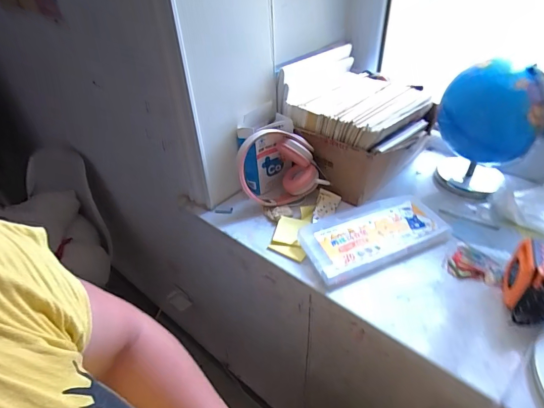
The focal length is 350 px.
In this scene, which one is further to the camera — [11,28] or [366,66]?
[11,28]

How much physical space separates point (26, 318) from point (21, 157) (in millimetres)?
1372

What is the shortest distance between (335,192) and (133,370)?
544 millimetres

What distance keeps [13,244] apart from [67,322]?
0.067 meters

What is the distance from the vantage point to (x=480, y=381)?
47.0cm

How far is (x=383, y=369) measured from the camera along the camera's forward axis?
63.9 cm

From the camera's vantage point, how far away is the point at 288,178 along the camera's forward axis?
2.581 feet

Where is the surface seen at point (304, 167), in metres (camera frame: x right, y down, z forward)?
(0.072, -0.079, 0.753)

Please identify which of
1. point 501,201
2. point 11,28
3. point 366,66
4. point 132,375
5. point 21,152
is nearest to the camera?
point 132,375

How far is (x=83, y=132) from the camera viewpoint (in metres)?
1.182

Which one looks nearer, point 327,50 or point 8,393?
point 8,393

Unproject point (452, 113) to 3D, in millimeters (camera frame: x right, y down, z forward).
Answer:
(396, -199, 738)

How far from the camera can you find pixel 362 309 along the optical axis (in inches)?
22.13

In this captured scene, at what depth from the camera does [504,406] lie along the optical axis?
1.445 feet

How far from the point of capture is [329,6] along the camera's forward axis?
1.049 metres

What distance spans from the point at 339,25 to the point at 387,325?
0.982m

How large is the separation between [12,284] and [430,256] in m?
0.628

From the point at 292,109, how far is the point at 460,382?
589 millimetres

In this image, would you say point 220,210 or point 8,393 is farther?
point 220,210

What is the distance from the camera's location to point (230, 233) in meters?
0.719

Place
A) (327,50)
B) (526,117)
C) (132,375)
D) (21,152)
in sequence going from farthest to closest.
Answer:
(21,152), (327,50), (526,117), (132,375)

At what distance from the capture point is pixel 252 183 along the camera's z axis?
2.654 feet

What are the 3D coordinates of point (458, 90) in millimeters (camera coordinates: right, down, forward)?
(393, -239, 708)
